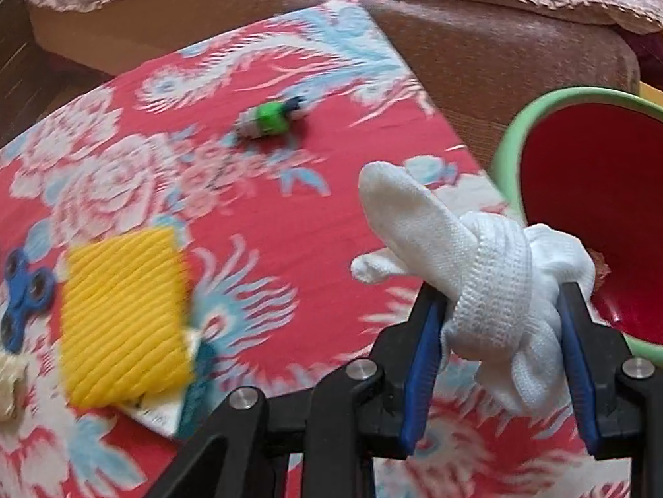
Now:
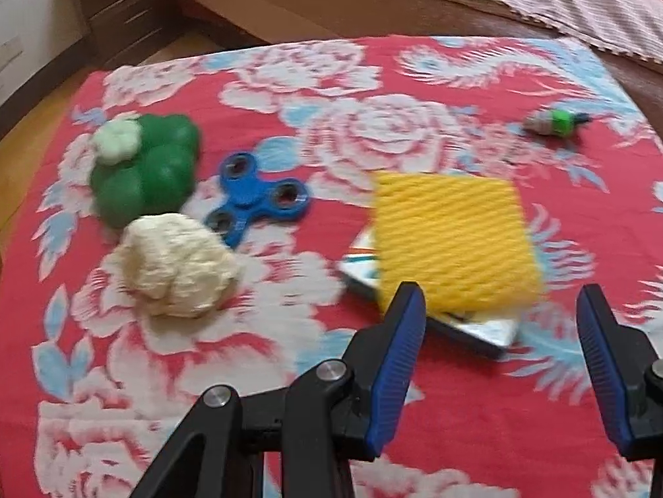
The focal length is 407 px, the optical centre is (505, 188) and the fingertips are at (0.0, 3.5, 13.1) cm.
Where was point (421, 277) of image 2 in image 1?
[83, 369]
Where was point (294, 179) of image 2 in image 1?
[43, 267]
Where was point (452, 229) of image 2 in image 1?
[111, 306]
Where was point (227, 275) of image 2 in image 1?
[12, 378]
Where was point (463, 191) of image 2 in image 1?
[128, 253]
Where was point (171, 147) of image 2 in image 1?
out of view
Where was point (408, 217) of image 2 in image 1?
[83, 299]
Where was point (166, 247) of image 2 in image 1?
out of view
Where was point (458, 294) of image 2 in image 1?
[112, 384]
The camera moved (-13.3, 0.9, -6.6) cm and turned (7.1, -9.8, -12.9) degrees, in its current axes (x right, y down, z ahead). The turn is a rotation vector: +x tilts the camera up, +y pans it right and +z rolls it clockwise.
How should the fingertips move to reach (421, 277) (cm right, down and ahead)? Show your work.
Match in image 1: (83, 369)
Lens distortion: too large to triangulate
Estimated depth ≈ 16.9 cm
Right of the camera ≈ -3.6 cm
Down from the camera ≈ 3.8 cm
Offset = (right, down, depth) - fingertips = (-3.6, 3.8, 16.9) - (0.0, 3.5, 13.1) = (-3.6, 0.3, 3.8) cm
If I closed now, would that point be between the fingertips? no
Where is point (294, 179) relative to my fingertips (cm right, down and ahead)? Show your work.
Match in image 1: (43, 267)
Lens distortion: too large to triangulate
Estimated depth ≈ 22.0 cm
Right of the camera ≈ -12.7 cm
Down from the camera ≈ -0.5 cm
Offset = (right, down, depth) - fingertips = (-12.7, -0.5, 22.0) - (0.0, 3.5, 13.1) = (-12.7, -4.0, 8.9) cm
If I closed now, would that point be between the fingertips? no
